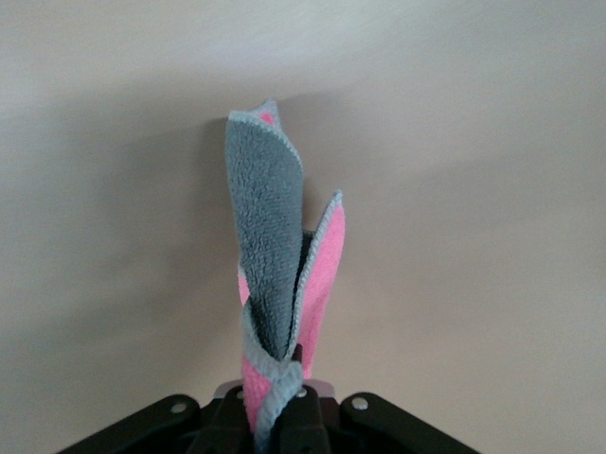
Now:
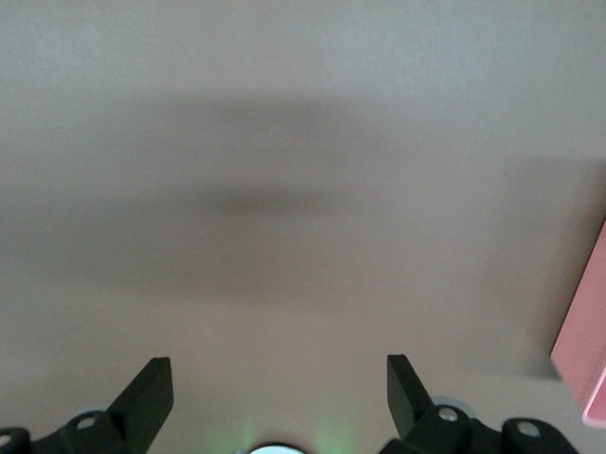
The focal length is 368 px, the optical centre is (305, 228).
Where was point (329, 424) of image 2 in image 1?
out of view
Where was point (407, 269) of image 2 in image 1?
[499, 294]
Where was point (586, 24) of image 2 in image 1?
out of view
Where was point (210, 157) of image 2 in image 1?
[61, 221]
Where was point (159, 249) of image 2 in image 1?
[42, 415]
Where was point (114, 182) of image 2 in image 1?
out of view
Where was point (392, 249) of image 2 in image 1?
[468, 272]
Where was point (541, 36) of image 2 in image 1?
out of view
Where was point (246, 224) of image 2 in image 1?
[189, 320]
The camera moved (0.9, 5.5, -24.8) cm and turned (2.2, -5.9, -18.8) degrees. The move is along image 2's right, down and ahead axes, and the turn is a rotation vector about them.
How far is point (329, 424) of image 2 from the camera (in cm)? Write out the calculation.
Match in image 1: out of view, so can't triangulate
Depth: about 63.3 cm
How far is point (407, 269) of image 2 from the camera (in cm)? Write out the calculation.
Match in image 1: (499, 294)
Lens distortion: small
Without the rotation = (499, 294) rotated by (-2.2, 5.9, 18.8) degrees = (515, 383)
Disparity in y = 383 - 269 = 114 px
Pixels from centre = 383 - 228 = 155 px
Depth = (focal length * move down - pixels from centre * move ahead) / disparity = (368 * 5.5 - 155 * (-24.8)) / 114 = (2024 - (-3844)) / 114 = 5868 / 114 = 51.5 cm
